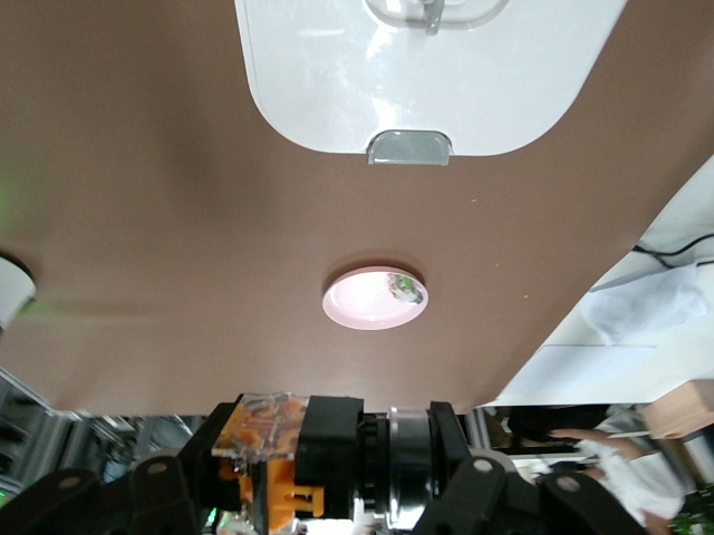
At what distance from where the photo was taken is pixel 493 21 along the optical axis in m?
0.266

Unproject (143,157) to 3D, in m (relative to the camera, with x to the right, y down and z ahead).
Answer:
(-0.259, -0.137, 0.513)

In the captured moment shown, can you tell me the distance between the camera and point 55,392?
1.051m

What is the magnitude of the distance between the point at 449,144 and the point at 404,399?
3.255 feet

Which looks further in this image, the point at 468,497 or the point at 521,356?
the point at 521,356

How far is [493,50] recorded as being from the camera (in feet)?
0.922

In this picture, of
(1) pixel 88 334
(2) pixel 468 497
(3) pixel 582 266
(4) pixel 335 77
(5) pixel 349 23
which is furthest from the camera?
(1) pixel 88 334

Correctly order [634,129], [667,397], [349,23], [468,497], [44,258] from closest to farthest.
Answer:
[468,497] < [349,23] < [634,129] < [44,258] < [667,397]

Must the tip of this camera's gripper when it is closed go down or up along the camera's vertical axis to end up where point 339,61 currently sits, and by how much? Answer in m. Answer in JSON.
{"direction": "up", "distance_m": 0.200}

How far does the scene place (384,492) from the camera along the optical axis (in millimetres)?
120

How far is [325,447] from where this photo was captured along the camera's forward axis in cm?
12.0

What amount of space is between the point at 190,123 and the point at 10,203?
289mm

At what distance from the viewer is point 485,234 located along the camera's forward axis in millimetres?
661

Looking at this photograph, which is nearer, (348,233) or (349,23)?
(349,23)

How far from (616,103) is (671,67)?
0.056 meters

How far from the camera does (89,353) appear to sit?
90.2 cm

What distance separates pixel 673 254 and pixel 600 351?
38.3cm

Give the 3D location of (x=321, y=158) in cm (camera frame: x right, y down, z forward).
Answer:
(-4.8, -13.9, 53.1)

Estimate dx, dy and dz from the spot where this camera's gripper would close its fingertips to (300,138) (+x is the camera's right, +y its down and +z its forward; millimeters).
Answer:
(-35, -164, 164)

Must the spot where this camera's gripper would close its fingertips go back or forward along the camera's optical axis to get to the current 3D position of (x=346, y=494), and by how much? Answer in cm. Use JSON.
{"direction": "back", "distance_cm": 4.8}

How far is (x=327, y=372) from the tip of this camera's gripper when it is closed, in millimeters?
897

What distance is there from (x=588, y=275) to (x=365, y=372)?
0.542 meters

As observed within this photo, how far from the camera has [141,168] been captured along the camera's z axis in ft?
1.728

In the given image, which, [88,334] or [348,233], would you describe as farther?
[88,334]

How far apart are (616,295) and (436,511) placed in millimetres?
873

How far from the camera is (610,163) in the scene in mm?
560

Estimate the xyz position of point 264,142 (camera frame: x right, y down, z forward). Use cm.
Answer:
(-11.2, -15.3, 50.7)
